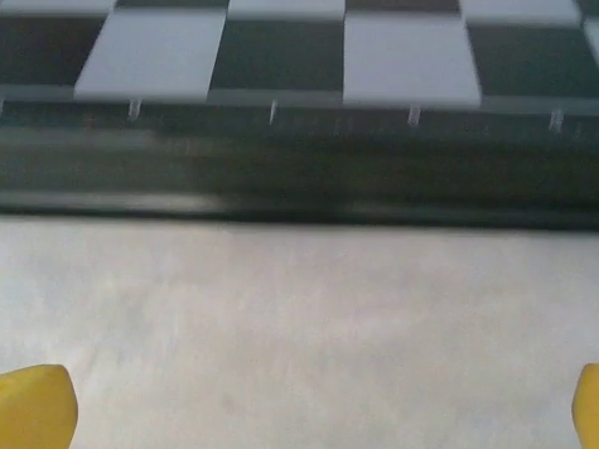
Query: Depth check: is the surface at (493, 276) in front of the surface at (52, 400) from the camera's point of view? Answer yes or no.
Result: No.
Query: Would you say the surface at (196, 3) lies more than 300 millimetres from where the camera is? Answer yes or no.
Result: No.
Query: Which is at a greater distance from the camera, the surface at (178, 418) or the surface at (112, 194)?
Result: surface at (112, 194)
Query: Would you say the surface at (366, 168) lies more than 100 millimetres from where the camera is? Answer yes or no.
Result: Yes.
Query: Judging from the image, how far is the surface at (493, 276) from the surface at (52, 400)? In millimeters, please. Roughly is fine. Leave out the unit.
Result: 124
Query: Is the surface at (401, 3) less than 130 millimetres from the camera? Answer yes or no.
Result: No.
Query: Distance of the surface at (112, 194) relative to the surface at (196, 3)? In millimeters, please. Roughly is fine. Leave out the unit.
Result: 72
